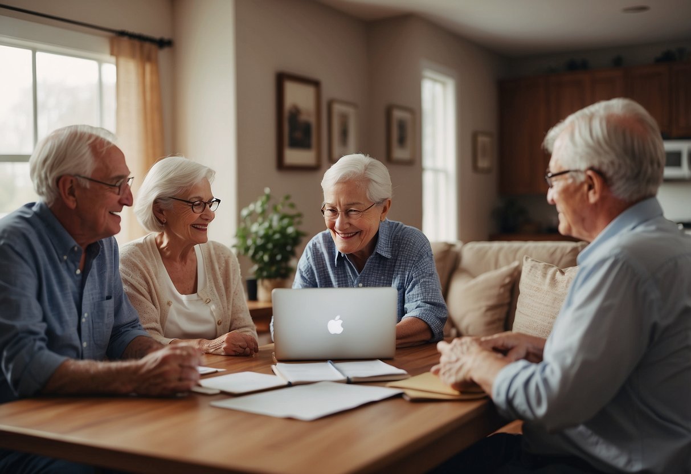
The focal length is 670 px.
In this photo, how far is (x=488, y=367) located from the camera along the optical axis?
54.9 inches

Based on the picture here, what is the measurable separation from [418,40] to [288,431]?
514 centimetres

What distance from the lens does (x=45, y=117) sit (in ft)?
12.6

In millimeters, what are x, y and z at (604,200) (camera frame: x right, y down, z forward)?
(533, -76, 1389)

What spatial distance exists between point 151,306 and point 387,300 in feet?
2.62

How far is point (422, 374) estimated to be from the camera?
1.68 metres

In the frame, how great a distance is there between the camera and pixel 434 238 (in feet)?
21.6

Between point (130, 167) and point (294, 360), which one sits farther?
point (130, 167)

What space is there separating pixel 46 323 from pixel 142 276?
580 millimetres

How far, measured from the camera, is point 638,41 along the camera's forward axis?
6.98 meters

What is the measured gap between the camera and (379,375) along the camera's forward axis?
5.25ft

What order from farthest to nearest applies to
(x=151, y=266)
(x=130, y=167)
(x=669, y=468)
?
1. (x=130, y=167)
2. (x=151, y=266)
3. (x=669, y=468)

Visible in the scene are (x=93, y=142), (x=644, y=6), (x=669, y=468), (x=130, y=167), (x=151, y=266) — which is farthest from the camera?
(x=644, y=6)

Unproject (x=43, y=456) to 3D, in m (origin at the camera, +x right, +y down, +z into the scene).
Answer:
(-0.59, 0.43, 1.32)

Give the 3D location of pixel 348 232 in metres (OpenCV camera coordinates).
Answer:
(0.01, -0.01, 2.29)

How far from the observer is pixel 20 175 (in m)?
3.74

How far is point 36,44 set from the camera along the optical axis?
374 centimetres

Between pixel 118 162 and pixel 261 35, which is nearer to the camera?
pixel 118 162

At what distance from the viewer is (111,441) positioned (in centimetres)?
116

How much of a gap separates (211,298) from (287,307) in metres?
0.60

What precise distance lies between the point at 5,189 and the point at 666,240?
343 cm

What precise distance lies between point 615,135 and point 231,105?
3.45 metres

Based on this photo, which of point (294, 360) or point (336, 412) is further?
point (294, 360)
